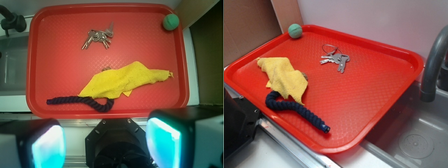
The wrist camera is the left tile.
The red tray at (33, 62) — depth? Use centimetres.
Roughly 29 centimetres from the viewpoint.

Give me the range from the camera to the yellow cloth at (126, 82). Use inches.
Approximately 11 inches.

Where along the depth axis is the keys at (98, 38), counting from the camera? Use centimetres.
That's 30 centimetres.

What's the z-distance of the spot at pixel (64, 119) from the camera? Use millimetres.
Roughly 284 millimetres.

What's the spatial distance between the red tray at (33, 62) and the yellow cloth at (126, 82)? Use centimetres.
About 24 centimetres apart.

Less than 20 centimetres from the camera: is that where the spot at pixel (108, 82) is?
No

